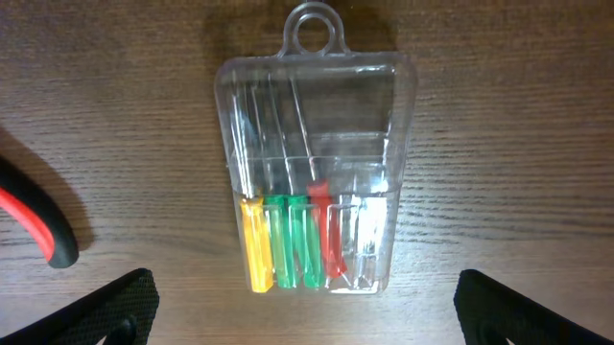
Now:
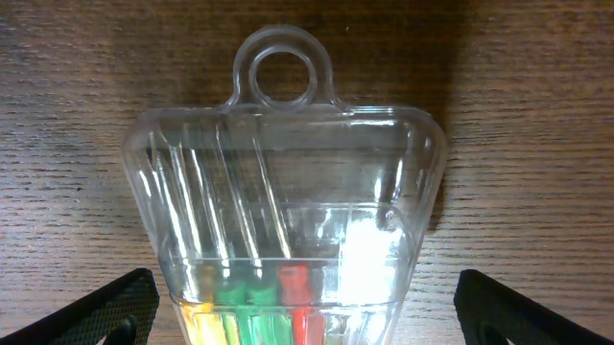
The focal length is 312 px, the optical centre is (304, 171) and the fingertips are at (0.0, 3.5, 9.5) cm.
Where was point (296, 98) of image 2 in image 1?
[321, 49]
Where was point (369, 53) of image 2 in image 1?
[366, 23]
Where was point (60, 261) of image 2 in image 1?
[148, 190]
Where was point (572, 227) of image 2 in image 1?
[525, 154]
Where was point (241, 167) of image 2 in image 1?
[283, 106]
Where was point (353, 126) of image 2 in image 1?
[359, 70]
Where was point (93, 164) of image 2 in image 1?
[182, 109]
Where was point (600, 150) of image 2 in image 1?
[534, 89]
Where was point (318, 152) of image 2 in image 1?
[335, 95]
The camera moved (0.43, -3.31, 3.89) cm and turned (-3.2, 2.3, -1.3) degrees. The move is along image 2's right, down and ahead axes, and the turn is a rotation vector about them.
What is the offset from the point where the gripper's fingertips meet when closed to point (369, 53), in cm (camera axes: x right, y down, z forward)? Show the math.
Same point in image 1: (366, 23)
Lens distortion: small
With the camera's turn undone = (366, 23) rotated by (3.2, -2.3, 1.3) degrees = (358, 4)
Parallax in y = 4 - 53 = -49 px
Pixels from centre = 4 - 171 = -167 px
Depth = (focal length × move down - pixels from centre × move ahead) / parallax = (312 × (-3.31) - (-167) × 3.89) / (-49) = (-1032.72 - (-649.63)) / (-49) = -383.09 / (-49) = 7.8 cm
Right of the camera = (x - centre x) × depth / focal length = (369 - 304) × 7.8 / 312 = 1.6 cm
Down from the camera = (y - centre y) × depth / focal length = (53 - 171) × 7.8 / 312 = -2.9 cm
Offset = (right, down, depth) - fingertips = (1.6, -2.9, 7.8) - (0.0, 3.5, 9.5) = (1.6, -6.4, -1.7) cm
If I closed now, would that point be between the fingertips? no
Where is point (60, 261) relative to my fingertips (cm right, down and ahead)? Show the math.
Same point in image 1: (148, 190)
Lens distortion: small
With the camera's turn undone = (148, 190) rotated by (3.2, -2.3, 1.3) degrees = (132, 169)
Parallax in y = 169 - 261 = -92 px
Pixels from centre = 169 - 171 = -2 px
Depth = (focal length × move down - pixels from centre × move ahead) / parallax = (312 × (-3.31) - (-2) × 3.89) / (-92) = (-1032.72 - (-7.78)) / (-92) = -1024.94 / (-92) = 11.1 cm
Right of the camera = (x - centre x) × depth / focal length = (60 - 304) × 11.1 / 312 = -8.7 cm
Down from the camera = (y - centre y) × depth / focal length = (261 - 171) × 11.1 / 312 = 3.2 cm
Offset = (right, down, depth) - fingertips = (-8.7, 3.2, 11.1) - (0.0, 3.5, 9.5) = (-8.7, -0.3, 1.6) cm
If I closed now, would that point be between the fingertips? no
